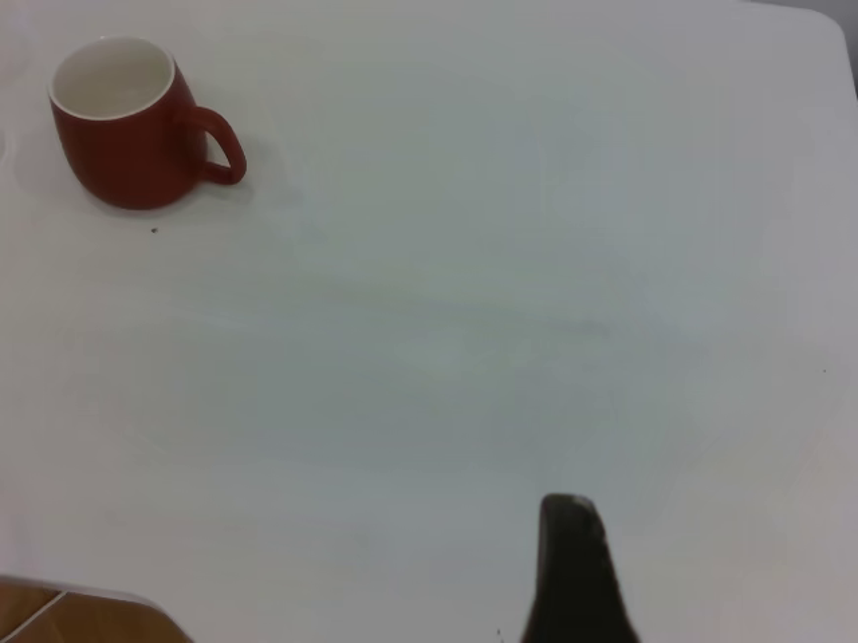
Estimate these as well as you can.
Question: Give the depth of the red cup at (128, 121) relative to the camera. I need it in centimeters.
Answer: Around 50.8 cm.

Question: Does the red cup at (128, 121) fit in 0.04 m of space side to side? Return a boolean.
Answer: False

